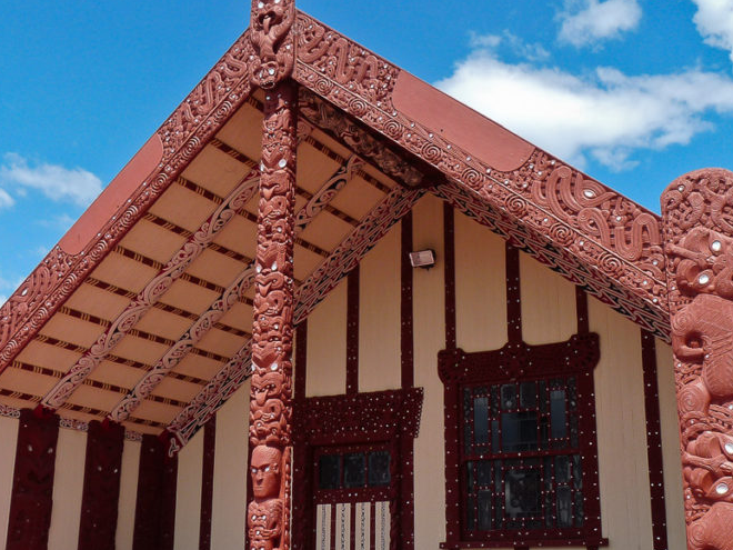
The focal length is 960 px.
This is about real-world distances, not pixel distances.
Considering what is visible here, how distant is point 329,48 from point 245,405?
458 centimetres

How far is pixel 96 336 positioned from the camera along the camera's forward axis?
376 inches

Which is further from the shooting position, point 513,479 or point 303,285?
point 303,285

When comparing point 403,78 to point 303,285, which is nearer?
point 403,78

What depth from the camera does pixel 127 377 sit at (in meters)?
10.2

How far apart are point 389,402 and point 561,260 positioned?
2.30 metres

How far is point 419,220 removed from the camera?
33.2ft

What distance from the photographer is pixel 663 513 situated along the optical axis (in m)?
7.98

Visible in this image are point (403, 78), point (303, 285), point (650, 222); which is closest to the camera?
point (650, 222)

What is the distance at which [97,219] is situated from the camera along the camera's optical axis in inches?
345

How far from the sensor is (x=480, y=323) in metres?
9.46

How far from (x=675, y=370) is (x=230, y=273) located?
212 inches

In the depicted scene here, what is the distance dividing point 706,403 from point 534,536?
3.42 m

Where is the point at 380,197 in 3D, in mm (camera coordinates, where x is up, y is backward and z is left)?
(813, -10018, -147)

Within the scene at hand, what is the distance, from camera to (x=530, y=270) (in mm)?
9316

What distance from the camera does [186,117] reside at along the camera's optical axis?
8498 millimetres

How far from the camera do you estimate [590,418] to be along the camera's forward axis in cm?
858

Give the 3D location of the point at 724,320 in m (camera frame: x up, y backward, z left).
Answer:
(-0.27, -5.59, -2.12)

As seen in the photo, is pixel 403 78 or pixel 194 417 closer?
pixel 403 78

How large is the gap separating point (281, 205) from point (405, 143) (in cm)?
114

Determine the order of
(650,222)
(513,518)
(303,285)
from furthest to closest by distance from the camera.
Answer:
(303,285), (513,518), (650,222)

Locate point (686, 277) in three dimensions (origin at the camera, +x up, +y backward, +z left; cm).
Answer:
(-1, -577, -196)

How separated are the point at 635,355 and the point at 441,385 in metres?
1.96
